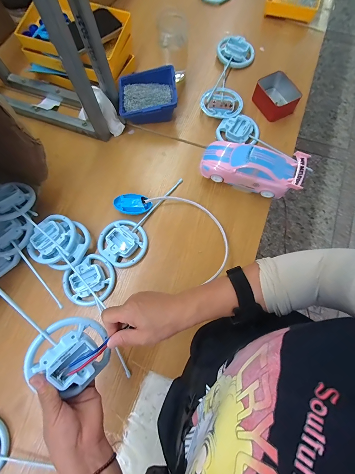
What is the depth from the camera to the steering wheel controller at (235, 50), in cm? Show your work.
Edges: (216, 52), (254, 52)
True size parallel to the image plane ≈ 10.1 cm
Size in the image = 254 - 216 = 38 px
Focal length ≈ 230 px
Depth = focal length * true size / size in the image = 230 * 10.1 / 38 = 61.1 cm
